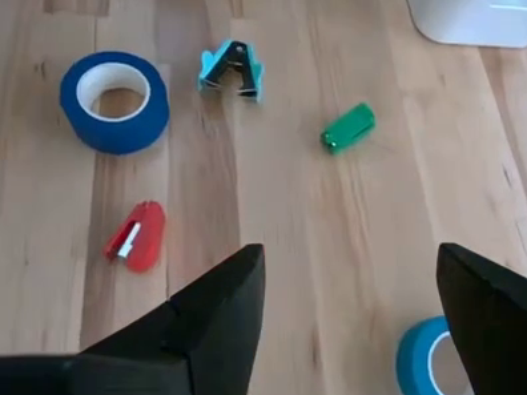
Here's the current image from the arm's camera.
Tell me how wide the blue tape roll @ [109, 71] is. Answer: roughly 0.060 metres
